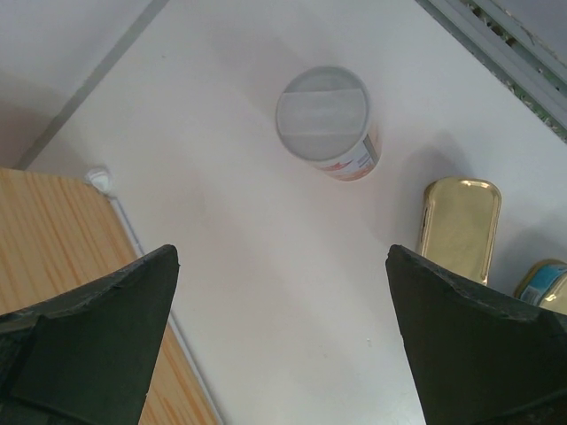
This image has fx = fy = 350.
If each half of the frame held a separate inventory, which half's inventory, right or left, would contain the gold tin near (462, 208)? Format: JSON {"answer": "right"}
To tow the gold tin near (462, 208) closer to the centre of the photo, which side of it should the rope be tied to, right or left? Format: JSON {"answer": "left"}
